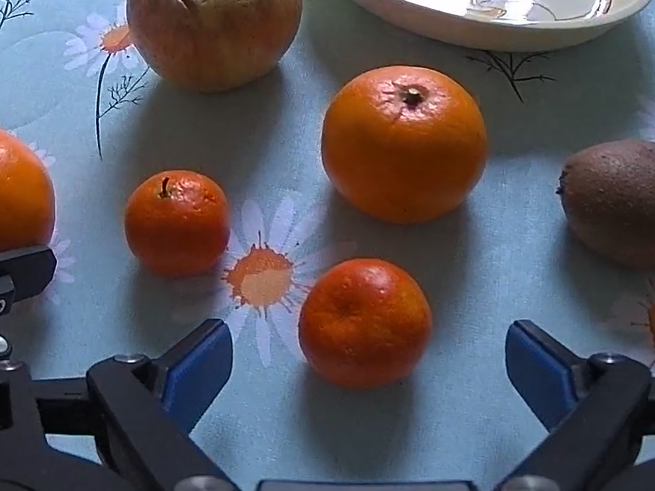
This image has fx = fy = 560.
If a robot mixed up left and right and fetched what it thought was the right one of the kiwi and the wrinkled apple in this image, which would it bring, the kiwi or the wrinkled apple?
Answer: the wrinkled apple
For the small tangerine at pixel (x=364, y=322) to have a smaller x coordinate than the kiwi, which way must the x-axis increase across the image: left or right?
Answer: right
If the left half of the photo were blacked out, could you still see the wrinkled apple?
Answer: no
